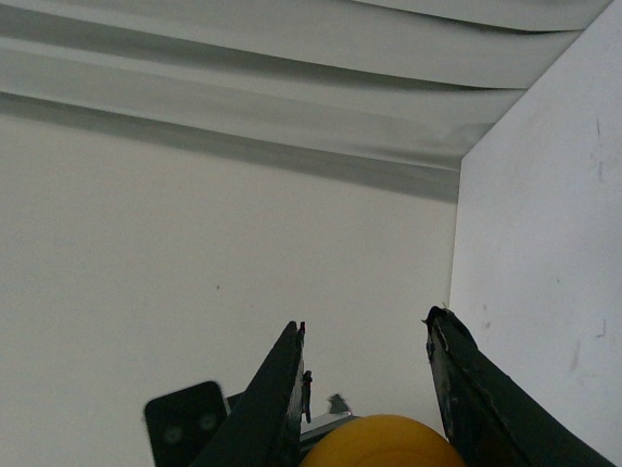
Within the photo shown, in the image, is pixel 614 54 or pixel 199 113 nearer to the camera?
pixel 614 54

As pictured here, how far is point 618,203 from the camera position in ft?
1.34

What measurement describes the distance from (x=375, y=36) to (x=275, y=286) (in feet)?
1.51

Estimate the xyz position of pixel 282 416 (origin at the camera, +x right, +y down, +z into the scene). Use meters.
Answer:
(-0.005, 0.030, 0.070)

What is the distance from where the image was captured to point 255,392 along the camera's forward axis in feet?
0.24

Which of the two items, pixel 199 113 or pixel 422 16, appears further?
pixel 199 113

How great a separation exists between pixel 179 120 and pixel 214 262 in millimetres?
269

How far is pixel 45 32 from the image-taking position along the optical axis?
58.7 cm

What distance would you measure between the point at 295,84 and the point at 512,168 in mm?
344

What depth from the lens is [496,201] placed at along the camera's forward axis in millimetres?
673

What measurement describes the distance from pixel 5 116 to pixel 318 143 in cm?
60.5

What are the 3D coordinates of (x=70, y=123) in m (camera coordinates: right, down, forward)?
(-0.467, -0.214, 0.832)

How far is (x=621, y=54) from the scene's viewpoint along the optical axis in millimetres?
433

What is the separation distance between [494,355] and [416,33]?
44.3cm

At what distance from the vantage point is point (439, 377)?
9.1cm

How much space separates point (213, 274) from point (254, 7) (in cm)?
46.9

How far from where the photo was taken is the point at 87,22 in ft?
1.83

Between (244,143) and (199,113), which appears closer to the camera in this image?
(199,113)

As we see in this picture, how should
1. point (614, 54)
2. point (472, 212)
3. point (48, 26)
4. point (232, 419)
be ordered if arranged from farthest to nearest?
point (472, 212) > point (48, 26) > point (614, 54) > point (232, 419)

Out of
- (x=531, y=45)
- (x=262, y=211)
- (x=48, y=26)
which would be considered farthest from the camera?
(x=262, y=211)

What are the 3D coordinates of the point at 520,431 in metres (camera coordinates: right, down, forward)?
(0.032, 0.030, 0.064)

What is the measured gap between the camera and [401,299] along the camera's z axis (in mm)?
807

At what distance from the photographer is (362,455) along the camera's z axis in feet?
0.22
